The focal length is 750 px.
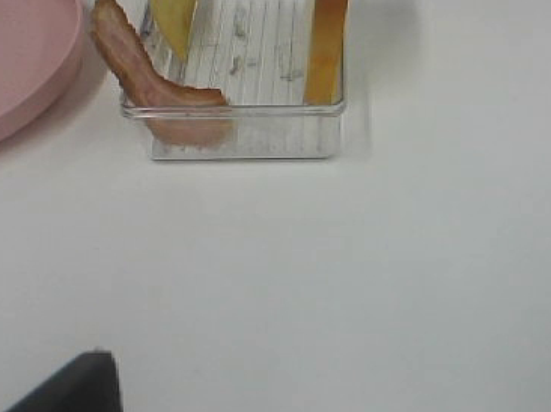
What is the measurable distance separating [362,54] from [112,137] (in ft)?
0.600

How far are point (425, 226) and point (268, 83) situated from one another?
16.1cm

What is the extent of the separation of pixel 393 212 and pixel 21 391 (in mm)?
220

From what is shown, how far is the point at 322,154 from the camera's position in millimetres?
472

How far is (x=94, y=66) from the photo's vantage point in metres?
0.549

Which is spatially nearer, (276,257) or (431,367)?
(431,367)

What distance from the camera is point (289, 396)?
1.225 ft

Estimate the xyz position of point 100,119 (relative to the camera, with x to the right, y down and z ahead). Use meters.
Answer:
(-0.116, -0.058, 0.514)

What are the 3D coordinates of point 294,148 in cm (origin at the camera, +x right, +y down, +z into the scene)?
(1.2, -3.6, 46.9)

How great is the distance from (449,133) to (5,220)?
0.277 meters

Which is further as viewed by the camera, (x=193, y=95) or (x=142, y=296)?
(x=193, y=95)

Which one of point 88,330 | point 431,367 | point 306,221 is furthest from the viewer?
point 306,221

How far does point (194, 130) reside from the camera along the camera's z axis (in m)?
0.461

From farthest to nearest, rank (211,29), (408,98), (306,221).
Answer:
(211,29), (408,98), (306,221)

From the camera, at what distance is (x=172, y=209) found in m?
0.458

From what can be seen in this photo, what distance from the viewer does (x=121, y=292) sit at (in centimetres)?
42.3

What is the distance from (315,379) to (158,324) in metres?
0.090

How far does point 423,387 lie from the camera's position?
0.369m

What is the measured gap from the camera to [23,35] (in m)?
0.566

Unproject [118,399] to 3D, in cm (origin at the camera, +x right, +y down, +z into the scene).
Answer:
(-2.4, 2.9, 11.8)

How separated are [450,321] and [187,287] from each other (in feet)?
0.474

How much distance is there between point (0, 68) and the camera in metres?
0.545
